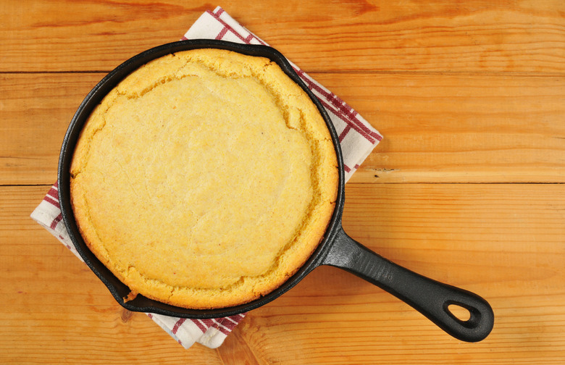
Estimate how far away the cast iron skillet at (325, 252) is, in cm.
57.1
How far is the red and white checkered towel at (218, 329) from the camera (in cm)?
63.0
